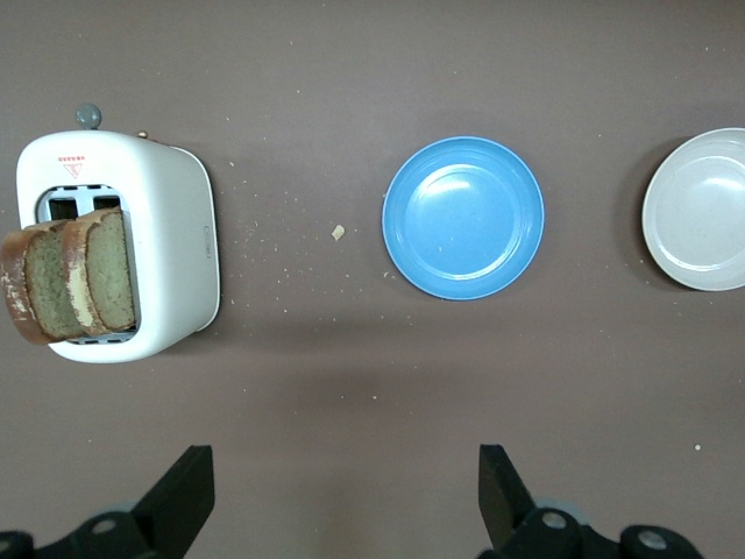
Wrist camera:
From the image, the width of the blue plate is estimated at twenty centimetres.
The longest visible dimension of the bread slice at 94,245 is ten centimetres.
